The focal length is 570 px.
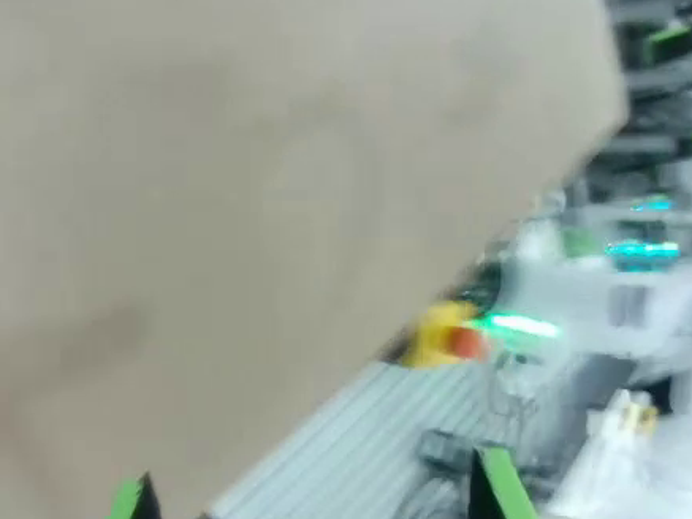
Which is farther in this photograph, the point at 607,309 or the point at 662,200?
the point at 662,200

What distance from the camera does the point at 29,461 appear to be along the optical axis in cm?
27.6

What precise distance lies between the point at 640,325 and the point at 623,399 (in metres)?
0.46

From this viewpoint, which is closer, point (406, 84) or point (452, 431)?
point (406, 84)

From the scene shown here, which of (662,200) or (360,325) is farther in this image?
(662,200)

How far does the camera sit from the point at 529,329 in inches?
30.32

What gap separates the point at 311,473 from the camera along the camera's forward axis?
0.61 m

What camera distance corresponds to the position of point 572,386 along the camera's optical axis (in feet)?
3.59

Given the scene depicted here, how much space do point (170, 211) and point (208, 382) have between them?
0.11 m

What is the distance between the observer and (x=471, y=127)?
53.6 cm

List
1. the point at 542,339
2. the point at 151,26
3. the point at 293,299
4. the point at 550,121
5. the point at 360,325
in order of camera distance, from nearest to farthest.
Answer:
1. the point at 151,26
2. the point at 293,299
3. the point at 360,325
4. the point at 550,121
5. the point at 542,339

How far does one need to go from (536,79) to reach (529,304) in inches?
12.26

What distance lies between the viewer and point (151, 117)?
316mm

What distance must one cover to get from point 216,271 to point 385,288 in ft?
0.53

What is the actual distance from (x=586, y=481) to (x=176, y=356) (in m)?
0.88

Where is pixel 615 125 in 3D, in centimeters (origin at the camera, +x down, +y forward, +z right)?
(-20.9, 81.0, 41.7)

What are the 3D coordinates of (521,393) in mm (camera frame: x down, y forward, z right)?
(216, 907, 294)

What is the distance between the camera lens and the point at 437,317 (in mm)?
655

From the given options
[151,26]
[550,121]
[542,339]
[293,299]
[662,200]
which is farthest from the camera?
[662,200]

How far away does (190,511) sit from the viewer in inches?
13.91

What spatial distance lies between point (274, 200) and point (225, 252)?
0.170ft

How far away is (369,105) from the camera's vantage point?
439 mm

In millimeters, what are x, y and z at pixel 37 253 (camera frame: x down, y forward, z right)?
(-5, 276, -164)
